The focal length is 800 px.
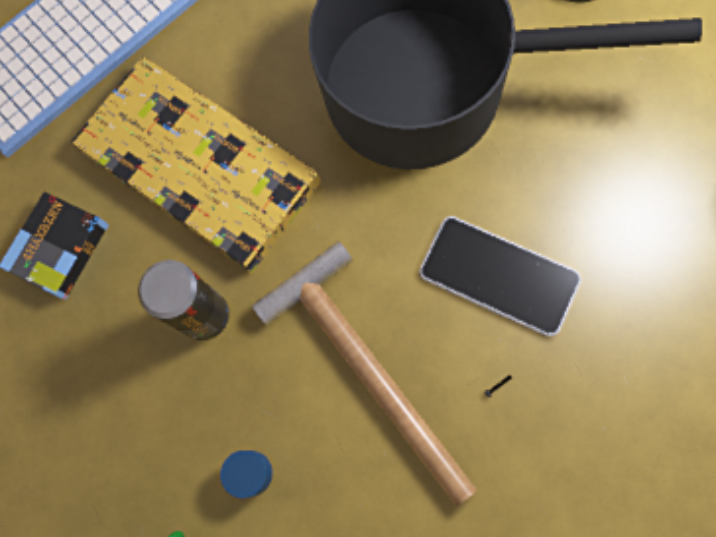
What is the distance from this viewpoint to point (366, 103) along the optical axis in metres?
0.876

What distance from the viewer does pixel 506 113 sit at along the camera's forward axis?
86.5cm

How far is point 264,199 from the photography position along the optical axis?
2.725ft

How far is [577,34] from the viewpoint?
74.5 cm

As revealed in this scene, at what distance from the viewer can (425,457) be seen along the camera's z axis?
0.764m

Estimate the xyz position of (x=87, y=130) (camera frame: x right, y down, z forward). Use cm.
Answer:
(-29.1, -14.9, 86.5)

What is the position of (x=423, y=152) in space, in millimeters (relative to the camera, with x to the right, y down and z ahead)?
(67, -118, 808)

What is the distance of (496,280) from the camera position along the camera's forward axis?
81.4cm

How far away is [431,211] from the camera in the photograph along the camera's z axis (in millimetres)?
845

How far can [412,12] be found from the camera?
89.9cm

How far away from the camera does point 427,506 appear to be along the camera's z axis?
775mm
